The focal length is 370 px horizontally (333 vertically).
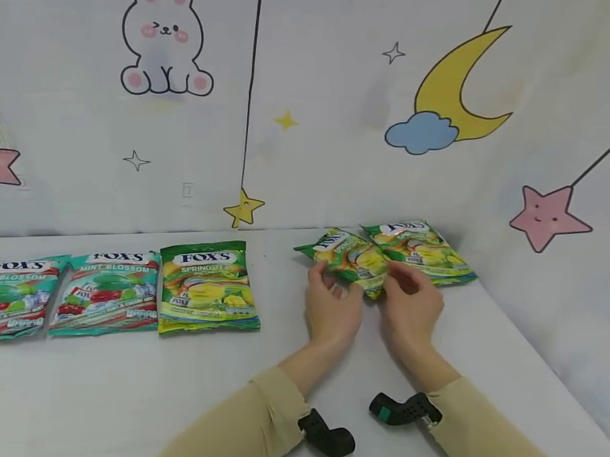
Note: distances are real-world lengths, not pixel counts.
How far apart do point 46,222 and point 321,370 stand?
1.613 ft

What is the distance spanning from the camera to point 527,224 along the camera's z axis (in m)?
0.589

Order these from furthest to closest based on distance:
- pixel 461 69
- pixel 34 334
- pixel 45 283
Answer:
pixel 461 69
pixel 45 283
pixel 34 334

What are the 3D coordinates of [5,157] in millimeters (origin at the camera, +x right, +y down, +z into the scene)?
(-414, -112, 459)

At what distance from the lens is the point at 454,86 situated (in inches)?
21.70

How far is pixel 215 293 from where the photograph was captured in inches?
19.84

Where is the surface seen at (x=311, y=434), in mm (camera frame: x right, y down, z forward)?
(6, 232, 382)

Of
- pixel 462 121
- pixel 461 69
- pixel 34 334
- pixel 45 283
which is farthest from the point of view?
pixel 462 121

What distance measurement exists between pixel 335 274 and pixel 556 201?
29.9 centimetres

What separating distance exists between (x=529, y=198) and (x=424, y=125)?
0.595 feet

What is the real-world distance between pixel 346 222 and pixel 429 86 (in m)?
0.272

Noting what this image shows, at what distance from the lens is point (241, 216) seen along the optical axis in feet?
2.102

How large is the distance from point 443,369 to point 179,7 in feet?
1.761

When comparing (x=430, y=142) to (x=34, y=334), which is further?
(x=430, y=142)

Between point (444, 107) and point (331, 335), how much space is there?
38.7cm

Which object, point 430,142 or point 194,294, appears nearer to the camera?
point 194,294

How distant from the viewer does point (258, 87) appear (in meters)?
0.493

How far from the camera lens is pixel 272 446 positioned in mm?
353

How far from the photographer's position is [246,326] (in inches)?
19.55

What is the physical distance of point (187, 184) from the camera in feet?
1.883

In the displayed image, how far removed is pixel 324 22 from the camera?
1.511ft

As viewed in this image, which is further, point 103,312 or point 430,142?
point 430,142

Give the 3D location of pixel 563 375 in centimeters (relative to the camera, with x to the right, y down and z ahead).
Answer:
(33.3, 21.5, 55.8)
